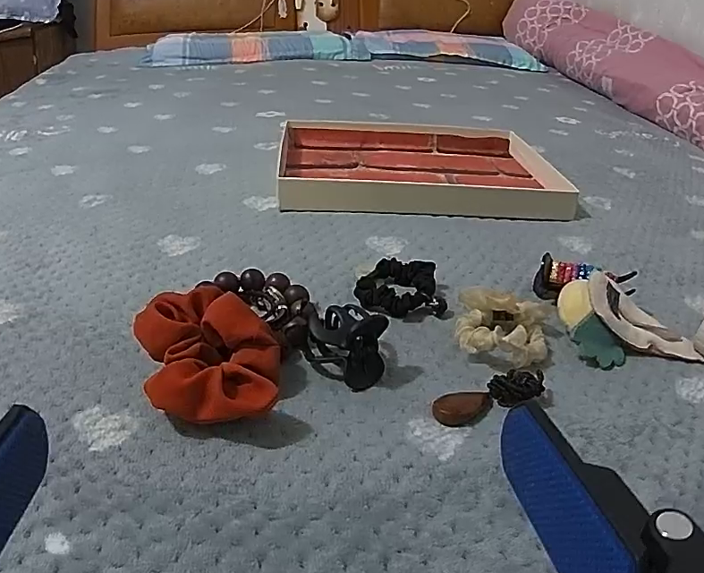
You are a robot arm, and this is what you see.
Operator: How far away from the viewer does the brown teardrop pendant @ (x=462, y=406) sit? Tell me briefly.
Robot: Depth: 0.312 m.
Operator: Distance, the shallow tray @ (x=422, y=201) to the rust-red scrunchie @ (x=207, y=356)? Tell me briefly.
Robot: Just about 0.319 m.
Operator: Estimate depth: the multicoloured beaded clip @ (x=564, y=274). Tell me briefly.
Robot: It's roughly 0.420 m from the lens.
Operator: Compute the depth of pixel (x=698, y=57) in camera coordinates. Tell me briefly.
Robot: 1.150 m, roughly.
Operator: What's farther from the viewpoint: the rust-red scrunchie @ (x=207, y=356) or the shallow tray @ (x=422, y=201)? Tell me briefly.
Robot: I'd go with the shallow tray.
